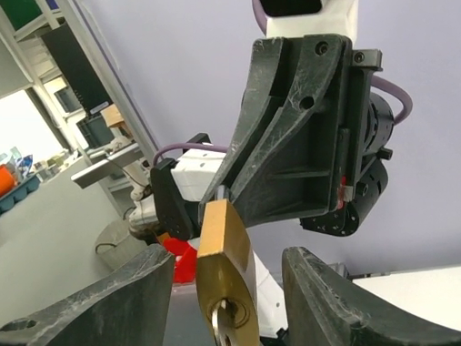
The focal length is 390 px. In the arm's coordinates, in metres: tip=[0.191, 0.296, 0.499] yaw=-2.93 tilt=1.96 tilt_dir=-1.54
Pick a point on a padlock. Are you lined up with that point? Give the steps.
Padlock: pixel (222, 254)
Going straight down, the gripper lands at: (226, 248)
Gap right in the picture ≈ 0.005 m
Gap up in the picture ≈ -0.026 m
Picture right, in the arm's axes = (cos(yaw), sin(yaw)) = (cos(-2.93), sin(-2.93)) = (-0.978, -0.210)
Picture up, in the arm's axes = (-sin(yaw), cos(yaw)) = (0.210, -0.978)
Move = gap right × picture right + gap up × picture up = 0.005 × (-0.978, -0.210) + (-0.026) × (0.210, -0.978) = (-0.010, 0.024) m
Target = tip + move = (0.191, 0.296) + (-0.010, 0.024) = (0.181, 0.320) m
Length of the move = √((-0.010)² + 0.024²) = 0.026 m
Lined up (within 0.02 m)? 0.026 ≥ 0.02, so no
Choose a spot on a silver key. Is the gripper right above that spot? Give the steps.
Silver key: pixel (225, 335)
Going straight down, the gripper lands at: (226, 248)
Gap right in the picture ≈ -0.004 m
Gap up in the picture ≈ -0.035 m
Picture right, in the arm's axes = (cos(yaw), sin(yaw)) = (cos(-2.93), sin(-2.93)) = (-0.978, -0.210)
Picture up, in the arm's axes = (-sin(yaw), cos(yaw)) = (0.210, -0.978)
Move = gap right × picture right + gap up × picture up = -0.004 × (-0.978, -0.210) + (-0.035) × (0.210, -0.978) = (-0.003, 0.035) m
Target = tip + move = (0.191, 0.296) + (-0.003, 0.035) = (0.188, 0.331) m
Length of the move = √((-0.003)² + 0.035²) = 0.035 m
Lined up (within 0.02 m)? 0.035 ≥ 0.02, so no
